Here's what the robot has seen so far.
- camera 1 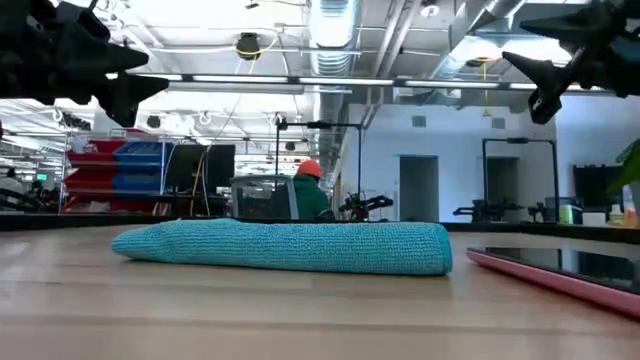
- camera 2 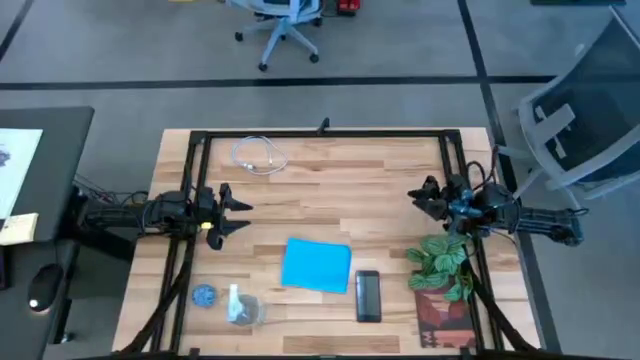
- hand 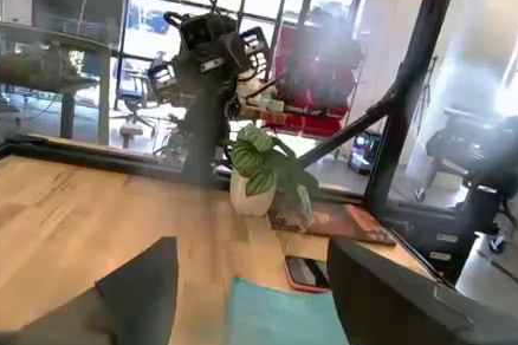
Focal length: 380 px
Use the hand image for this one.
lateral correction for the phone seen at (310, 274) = right
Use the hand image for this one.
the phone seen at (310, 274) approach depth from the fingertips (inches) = 12
